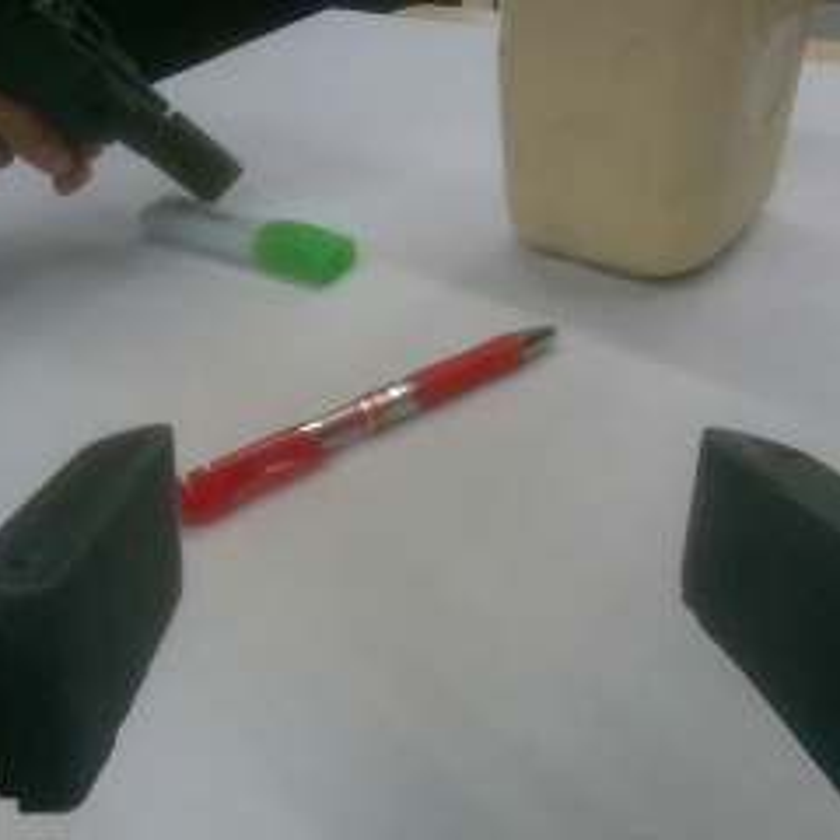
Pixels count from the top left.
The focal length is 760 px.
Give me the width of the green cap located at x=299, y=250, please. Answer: About 24 mm.
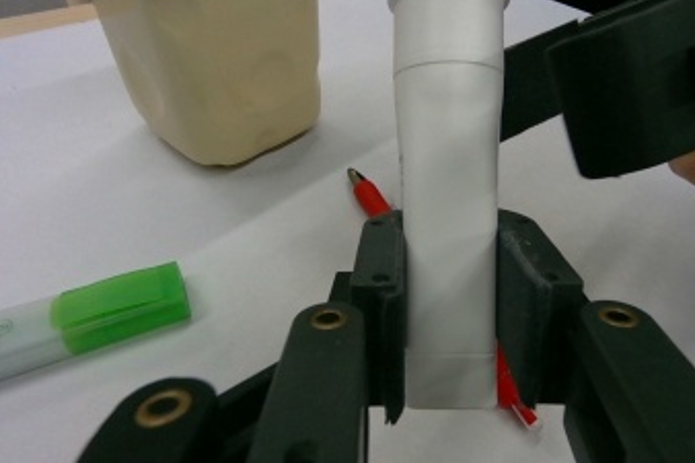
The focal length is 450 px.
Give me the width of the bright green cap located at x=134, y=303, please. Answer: About 23 mm.
